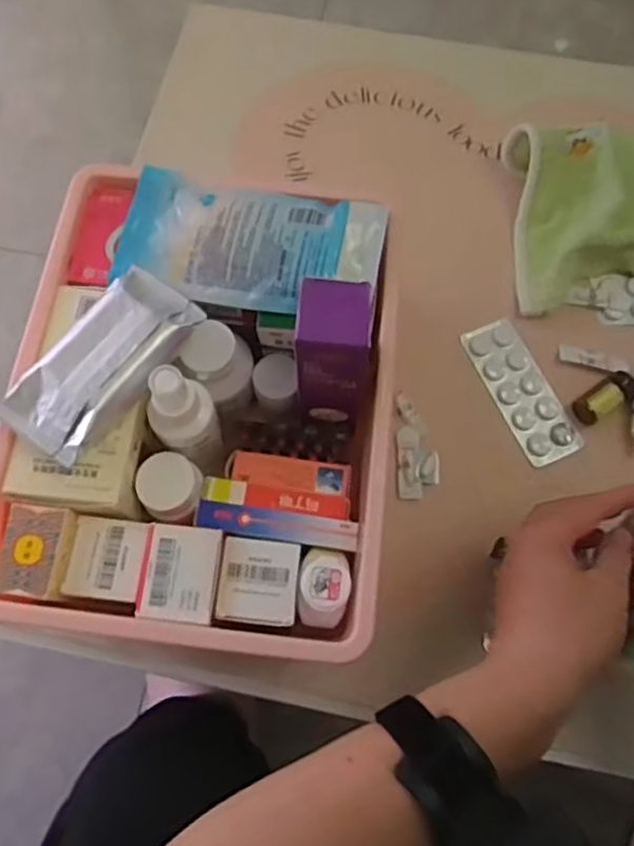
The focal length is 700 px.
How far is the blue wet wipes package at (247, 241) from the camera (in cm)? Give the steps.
Opposite edges: (122, 227), (380, 269)
Actual size ≈ 17.7 cm
Apparent size = √((380 − 122)² + (269 − 227)²) = 261 px
Depth = focal length × actual size ÷ apparent size = 700 × 17.7 ÷ 261 = 47.5 cm
